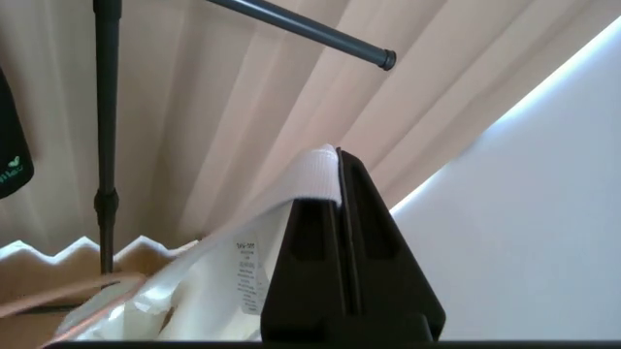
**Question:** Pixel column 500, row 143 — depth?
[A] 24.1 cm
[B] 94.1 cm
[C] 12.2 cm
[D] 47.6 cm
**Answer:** [B]

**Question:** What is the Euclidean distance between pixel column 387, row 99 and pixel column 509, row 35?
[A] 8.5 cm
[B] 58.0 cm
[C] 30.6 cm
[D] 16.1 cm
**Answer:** [C]

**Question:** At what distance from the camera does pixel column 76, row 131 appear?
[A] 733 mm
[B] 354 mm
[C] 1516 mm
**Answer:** [A]

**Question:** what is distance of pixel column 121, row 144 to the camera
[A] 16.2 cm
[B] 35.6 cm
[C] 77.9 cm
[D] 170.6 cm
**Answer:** [C]

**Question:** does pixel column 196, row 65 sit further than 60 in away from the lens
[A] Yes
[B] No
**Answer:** [B]

